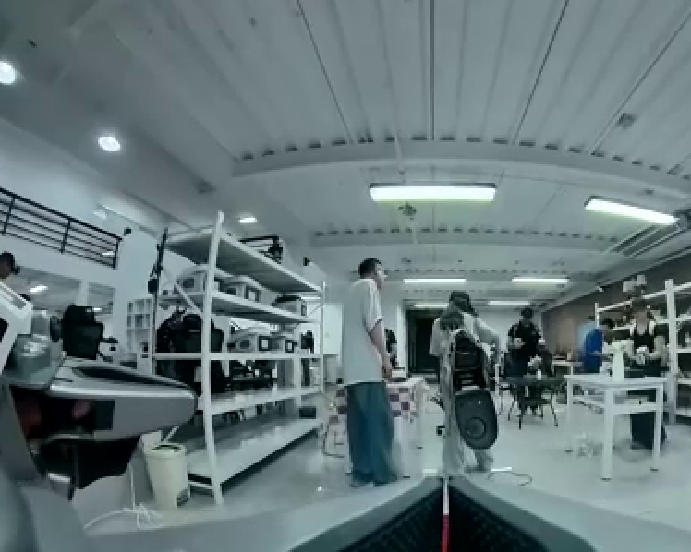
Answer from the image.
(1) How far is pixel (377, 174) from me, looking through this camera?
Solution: ~10.0 ft
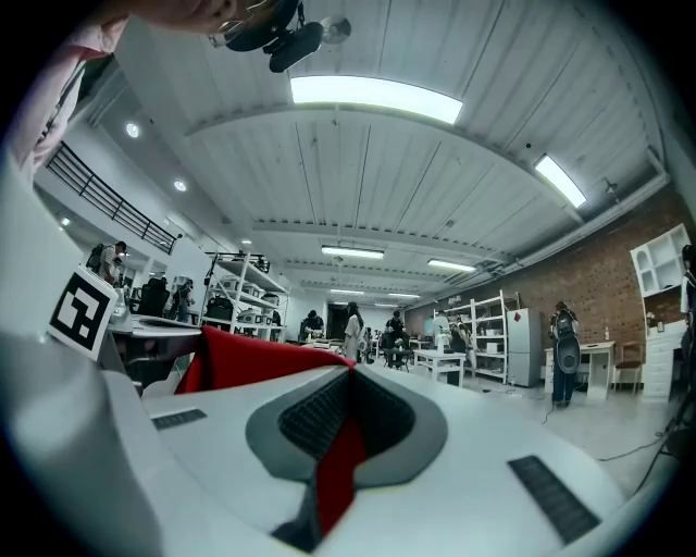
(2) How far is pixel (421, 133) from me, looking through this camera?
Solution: ~3.7 ft
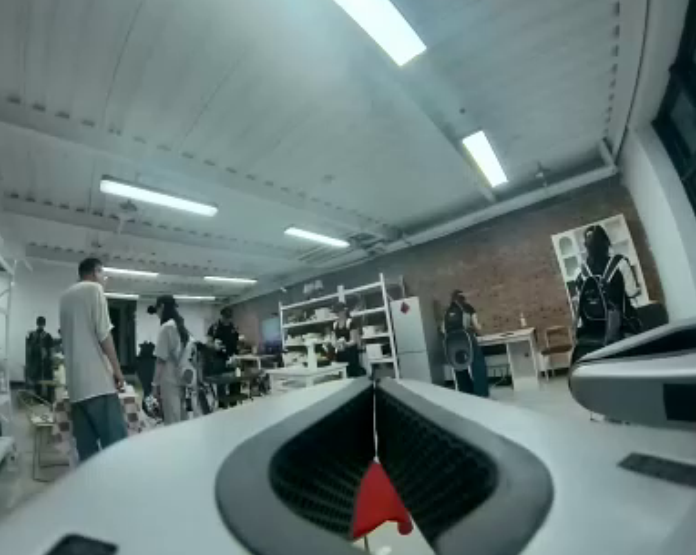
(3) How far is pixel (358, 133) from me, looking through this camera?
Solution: ~8.1 ft
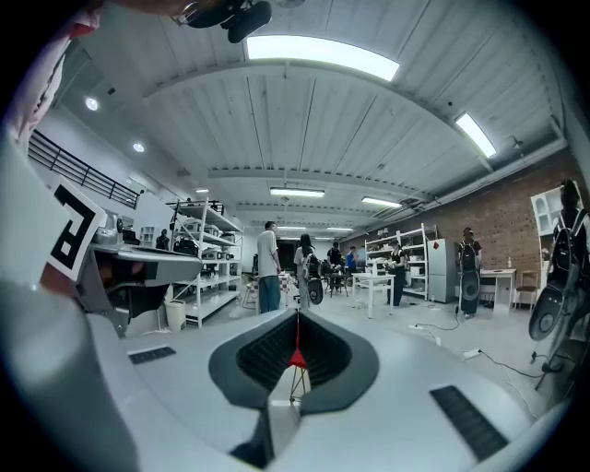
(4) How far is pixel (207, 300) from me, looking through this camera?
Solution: ~7.9 ft
